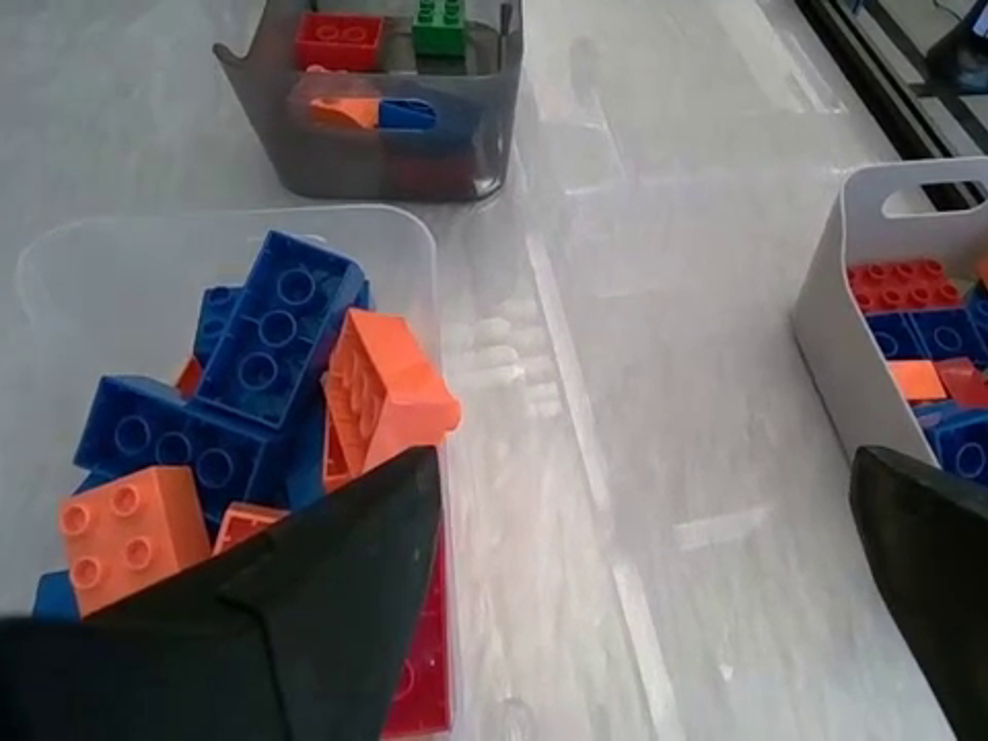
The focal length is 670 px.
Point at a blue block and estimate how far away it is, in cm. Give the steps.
Pixel: (258, 383)
Edge pixels: (245, 418), (321, 249)
Apparent span = √((321 - 245)² + (418 - 249)²) = 185 px
Real span ≈ 6.5 cm
Distance = focal length × real span / apparent span = 670 × 6.5 / 185 = 23.5 cm
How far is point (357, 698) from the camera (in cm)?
7.8
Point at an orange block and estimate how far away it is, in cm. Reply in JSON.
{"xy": [130, 523], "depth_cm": 19.6}
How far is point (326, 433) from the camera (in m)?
0.23
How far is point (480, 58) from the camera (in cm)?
44.1
